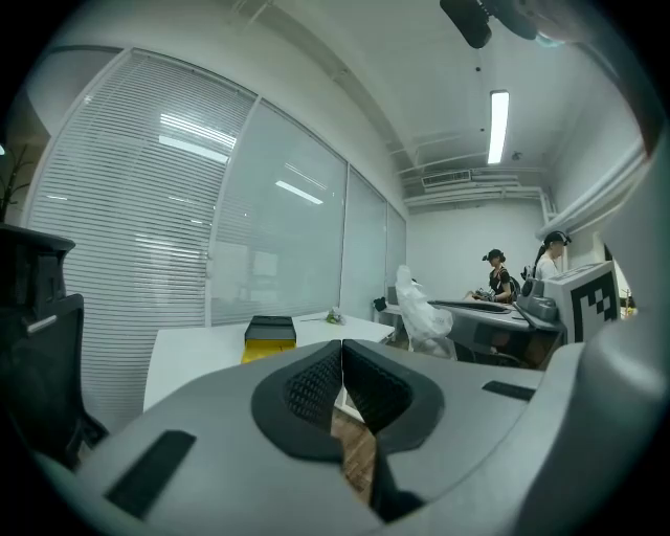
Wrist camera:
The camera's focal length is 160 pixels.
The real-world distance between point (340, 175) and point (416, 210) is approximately 8 ft.
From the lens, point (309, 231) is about 4 ft away.
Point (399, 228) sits 9 ft from the camera.
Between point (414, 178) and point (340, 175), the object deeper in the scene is point (414, 178).
